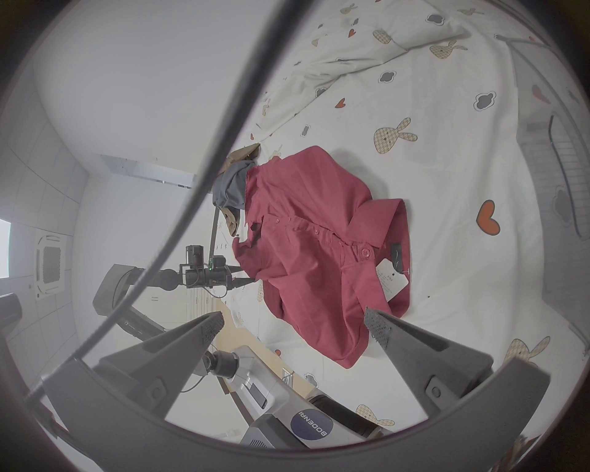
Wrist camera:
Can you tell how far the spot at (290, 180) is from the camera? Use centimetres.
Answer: That's 34.9 centimetres.
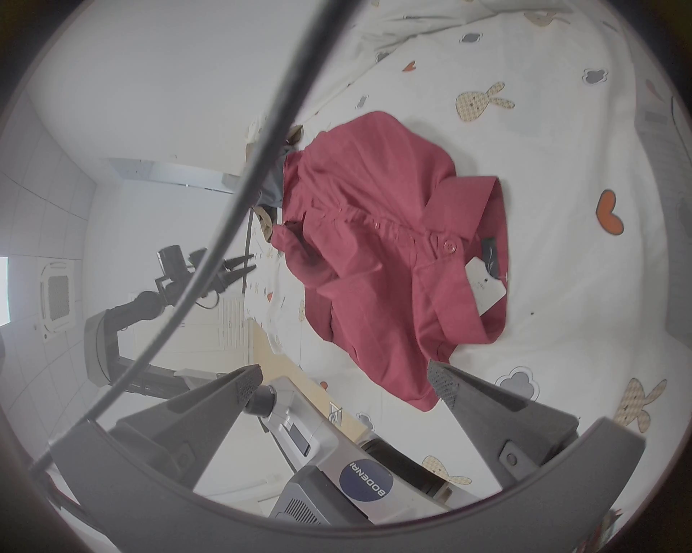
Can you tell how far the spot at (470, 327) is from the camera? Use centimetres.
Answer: That's 14.1 centimetres.
